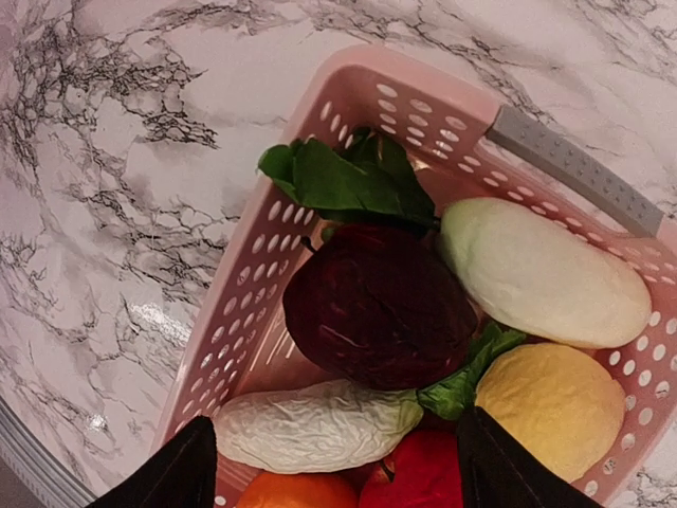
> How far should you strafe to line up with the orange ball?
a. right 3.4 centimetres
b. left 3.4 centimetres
b
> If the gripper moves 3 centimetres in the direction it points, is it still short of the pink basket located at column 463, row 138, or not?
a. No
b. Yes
b
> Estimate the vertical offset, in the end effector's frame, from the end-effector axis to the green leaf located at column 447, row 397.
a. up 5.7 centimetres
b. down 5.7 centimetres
b
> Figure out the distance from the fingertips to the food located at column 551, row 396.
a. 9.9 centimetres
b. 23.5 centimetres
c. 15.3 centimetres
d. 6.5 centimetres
a
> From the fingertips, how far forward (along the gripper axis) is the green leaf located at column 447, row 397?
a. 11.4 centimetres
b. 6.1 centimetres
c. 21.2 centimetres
b
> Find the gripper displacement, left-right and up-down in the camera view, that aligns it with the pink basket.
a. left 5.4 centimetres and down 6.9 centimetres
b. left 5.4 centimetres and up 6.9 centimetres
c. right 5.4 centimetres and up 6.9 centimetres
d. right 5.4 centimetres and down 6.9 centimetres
c
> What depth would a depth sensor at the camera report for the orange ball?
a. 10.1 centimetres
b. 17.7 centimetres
b
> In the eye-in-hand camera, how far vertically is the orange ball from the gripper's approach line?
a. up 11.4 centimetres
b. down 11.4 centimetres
b
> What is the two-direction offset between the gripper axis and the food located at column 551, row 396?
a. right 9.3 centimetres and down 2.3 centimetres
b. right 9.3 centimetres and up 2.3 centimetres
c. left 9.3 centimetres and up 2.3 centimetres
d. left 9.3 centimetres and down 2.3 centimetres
a
